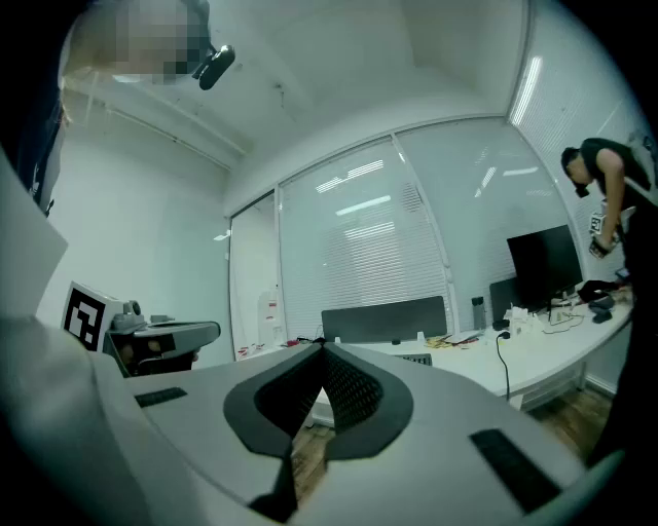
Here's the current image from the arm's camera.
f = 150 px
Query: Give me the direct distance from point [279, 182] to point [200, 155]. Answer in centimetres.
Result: 169.6
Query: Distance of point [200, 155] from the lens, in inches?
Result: 68.8
